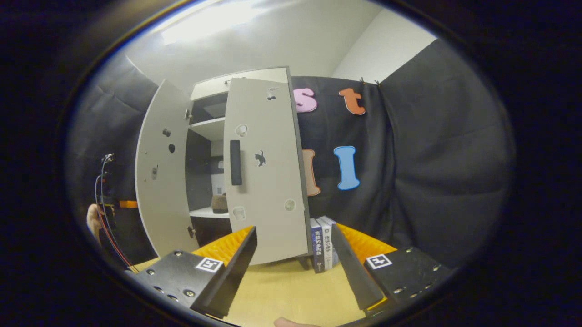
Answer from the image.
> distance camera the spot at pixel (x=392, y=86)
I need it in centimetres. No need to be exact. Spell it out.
Eighty-one centimetres.
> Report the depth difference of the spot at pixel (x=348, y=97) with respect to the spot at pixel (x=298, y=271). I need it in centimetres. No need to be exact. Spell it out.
Forty-six centimetres.
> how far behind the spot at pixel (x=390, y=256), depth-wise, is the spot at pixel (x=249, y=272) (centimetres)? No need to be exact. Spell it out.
Thirty-seven centimetres.
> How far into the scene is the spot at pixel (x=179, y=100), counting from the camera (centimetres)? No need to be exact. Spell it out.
Forty-three centimetres.
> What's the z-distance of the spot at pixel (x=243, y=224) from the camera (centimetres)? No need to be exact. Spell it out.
Thirty-nine centimetres.
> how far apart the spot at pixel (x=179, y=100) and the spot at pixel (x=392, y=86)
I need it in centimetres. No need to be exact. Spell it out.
One hundred forty-four centimetres.
